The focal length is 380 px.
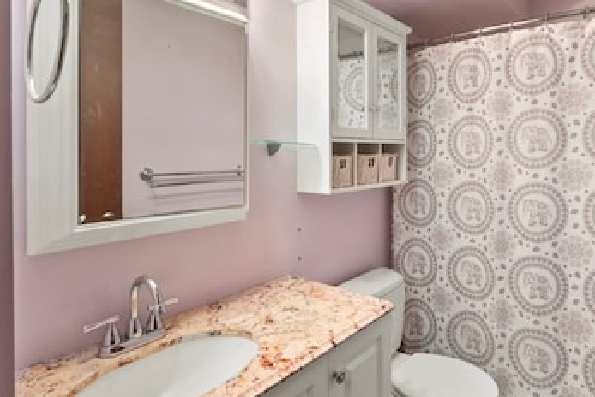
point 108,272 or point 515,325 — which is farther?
point 515,325

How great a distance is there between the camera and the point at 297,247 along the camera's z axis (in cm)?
171

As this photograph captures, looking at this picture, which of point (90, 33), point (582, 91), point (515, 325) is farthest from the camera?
point (515, 325)

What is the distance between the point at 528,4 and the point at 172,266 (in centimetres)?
243

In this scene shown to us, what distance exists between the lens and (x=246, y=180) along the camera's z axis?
144 cm

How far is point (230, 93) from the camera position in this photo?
4.48ft

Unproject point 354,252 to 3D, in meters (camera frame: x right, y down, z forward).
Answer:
(0.31, 0.26, 1.99)

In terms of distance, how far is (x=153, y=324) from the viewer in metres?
1.25

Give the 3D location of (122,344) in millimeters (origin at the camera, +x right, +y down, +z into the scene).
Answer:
(-439, 368, 1186)

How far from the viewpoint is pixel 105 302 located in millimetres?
1221

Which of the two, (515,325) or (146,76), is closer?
(146,76)

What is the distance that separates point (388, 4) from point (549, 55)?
0.84 meters

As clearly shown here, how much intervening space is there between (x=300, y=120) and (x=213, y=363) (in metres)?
0.91

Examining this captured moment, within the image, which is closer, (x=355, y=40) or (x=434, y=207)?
(x=355, y=40)

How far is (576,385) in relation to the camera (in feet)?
5.26

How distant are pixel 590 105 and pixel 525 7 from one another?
3.38ft

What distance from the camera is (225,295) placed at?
149cm

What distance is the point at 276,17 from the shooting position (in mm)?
1491

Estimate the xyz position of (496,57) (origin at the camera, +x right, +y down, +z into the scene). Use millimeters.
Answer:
(965, -682, 1635)

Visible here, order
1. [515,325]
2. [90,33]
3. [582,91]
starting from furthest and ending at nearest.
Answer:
[515,325], [582,91], [90,33]

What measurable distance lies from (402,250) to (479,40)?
1.19 meters

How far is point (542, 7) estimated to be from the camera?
6.61 feet

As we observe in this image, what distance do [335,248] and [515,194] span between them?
88 centimetres
